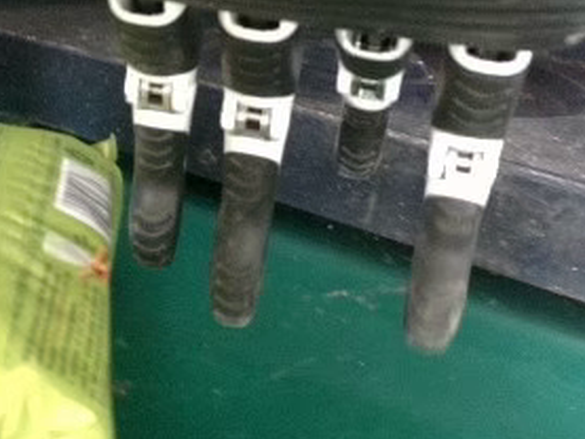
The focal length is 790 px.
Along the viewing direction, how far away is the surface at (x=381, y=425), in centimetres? It's 19.0 cm away.
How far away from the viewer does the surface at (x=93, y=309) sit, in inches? Roughly 5.6 in.
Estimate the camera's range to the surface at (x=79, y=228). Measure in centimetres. About 16.0 cm from the camera.
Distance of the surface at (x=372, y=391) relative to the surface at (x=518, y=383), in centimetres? roughly 4.3 cm
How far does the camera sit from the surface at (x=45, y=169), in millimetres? Depth: 177 mm.
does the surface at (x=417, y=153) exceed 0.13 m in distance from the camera Yes.
